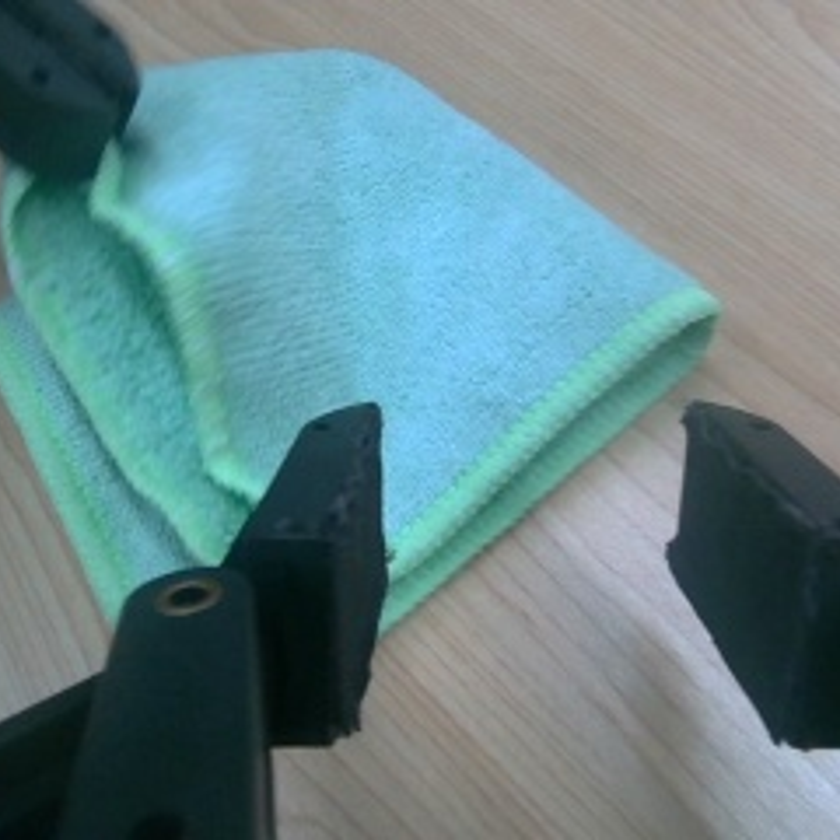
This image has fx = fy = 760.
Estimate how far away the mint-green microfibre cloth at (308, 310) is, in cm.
17.5
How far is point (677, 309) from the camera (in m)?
0.150
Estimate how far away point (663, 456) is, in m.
0.157
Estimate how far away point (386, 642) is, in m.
0.147
